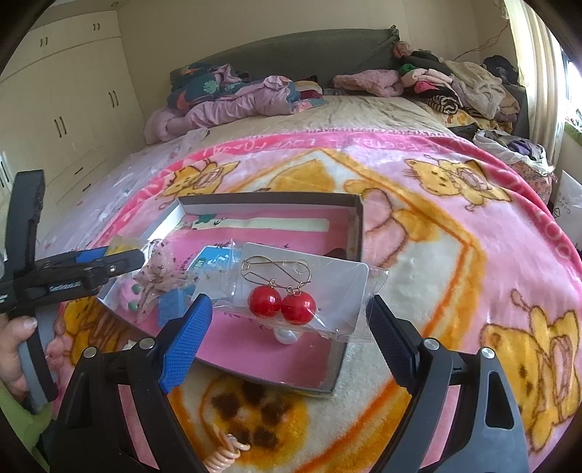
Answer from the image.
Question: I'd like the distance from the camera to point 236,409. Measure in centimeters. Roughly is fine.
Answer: About 14 cm.

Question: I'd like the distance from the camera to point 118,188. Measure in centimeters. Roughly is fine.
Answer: About 68 cm.

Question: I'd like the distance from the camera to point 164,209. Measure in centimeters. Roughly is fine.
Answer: About 42 cm.

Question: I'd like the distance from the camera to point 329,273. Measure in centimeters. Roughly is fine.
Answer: About 11 cm.

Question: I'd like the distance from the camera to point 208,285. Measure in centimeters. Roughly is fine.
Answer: About 22 cm.

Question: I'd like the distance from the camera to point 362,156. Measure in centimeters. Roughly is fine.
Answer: About 45 cm.

